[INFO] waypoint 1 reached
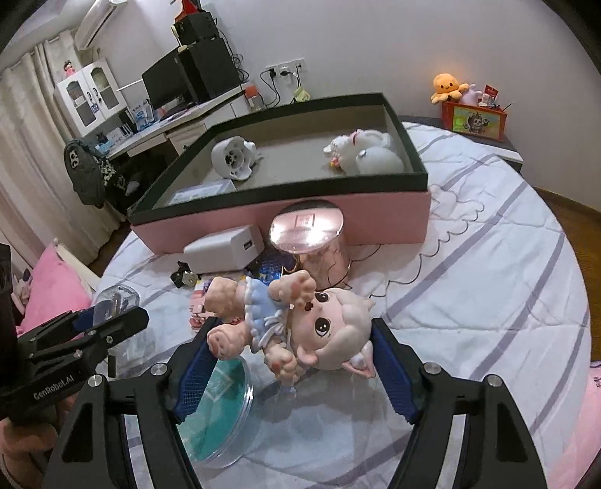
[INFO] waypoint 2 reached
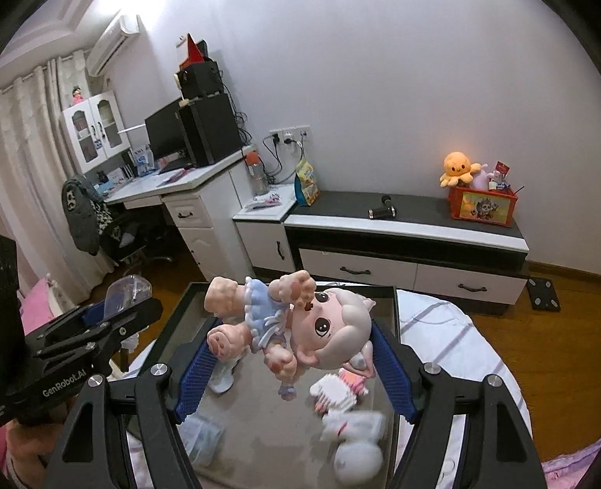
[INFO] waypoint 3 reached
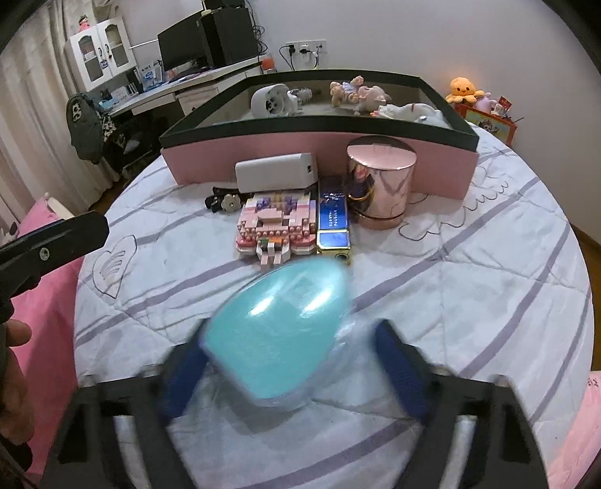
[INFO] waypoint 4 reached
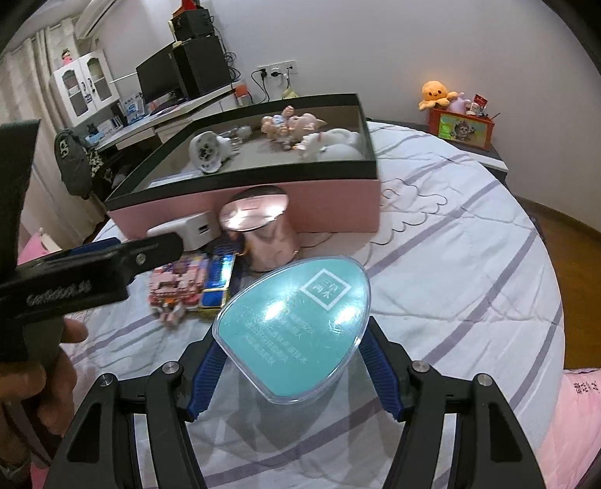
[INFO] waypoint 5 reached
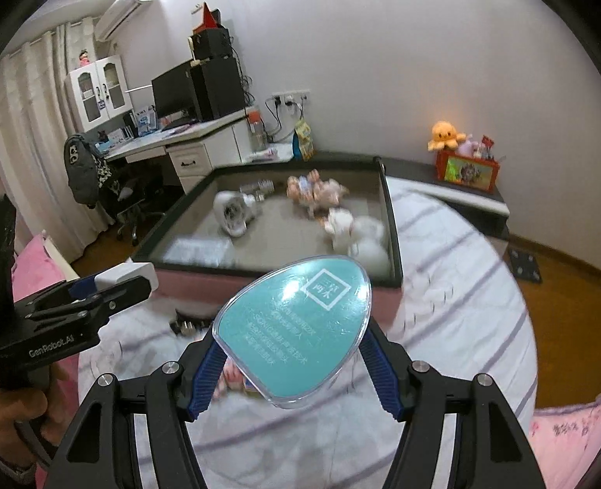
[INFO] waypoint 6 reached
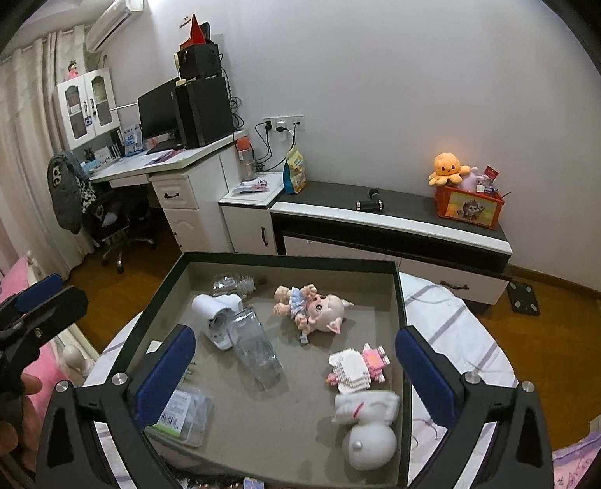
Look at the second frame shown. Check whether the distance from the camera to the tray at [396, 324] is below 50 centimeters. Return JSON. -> {"value": true}
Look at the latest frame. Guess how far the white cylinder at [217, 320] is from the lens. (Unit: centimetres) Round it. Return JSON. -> {"value_cm": 23}
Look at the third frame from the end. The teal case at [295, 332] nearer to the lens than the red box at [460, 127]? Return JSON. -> {"value": true}
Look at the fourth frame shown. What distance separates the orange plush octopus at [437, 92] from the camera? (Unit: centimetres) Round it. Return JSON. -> {"value_cm": 80}
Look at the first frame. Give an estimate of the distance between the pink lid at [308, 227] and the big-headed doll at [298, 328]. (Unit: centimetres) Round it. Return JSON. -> {"value_cm": 6}
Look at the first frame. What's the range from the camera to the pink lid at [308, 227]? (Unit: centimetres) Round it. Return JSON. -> {"value_cm": 14}
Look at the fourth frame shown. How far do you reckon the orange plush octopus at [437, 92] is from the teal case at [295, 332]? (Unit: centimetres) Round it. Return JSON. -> {"value_cm": 119}
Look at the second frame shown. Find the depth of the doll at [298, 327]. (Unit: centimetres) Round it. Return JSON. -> {"value_cm": 9}
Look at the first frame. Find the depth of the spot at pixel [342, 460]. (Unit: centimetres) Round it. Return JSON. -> {"value_cm": 8}
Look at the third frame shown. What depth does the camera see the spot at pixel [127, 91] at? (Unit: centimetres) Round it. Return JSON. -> {"value_cm": 151}
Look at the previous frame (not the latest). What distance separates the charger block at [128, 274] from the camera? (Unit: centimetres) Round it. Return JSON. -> {"value_cm": 14}
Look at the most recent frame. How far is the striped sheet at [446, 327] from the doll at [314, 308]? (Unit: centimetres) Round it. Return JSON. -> {"value_cm": 16}
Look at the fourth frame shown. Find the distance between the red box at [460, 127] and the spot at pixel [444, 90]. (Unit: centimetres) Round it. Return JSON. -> {"value_cm": 19}
